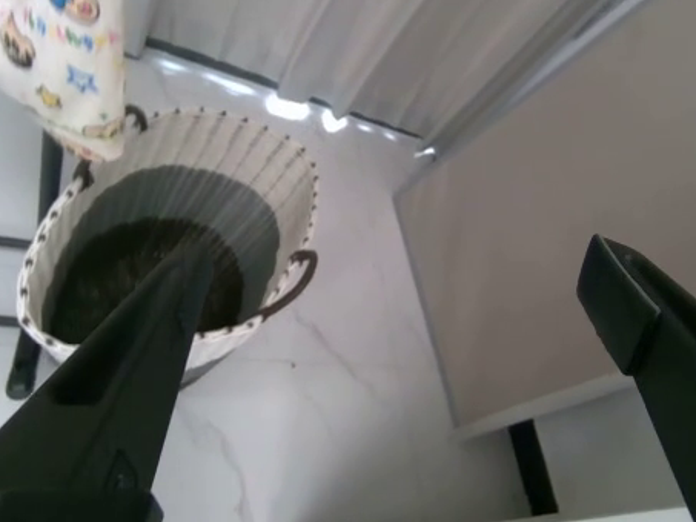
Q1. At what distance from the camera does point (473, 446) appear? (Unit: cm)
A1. Approximately 134.9 cm.

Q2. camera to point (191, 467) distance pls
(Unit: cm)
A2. Approximately 96.9 cm.

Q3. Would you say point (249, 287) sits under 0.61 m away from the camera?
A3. No.

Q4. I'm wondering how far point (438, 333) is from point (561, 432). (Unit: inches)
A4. Approximately 16.1 in.

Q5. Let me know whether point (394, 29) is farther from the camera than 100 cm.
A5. Yes.

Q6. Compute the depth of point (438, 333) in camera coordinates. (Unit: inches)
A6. Approximately 56.5 in.

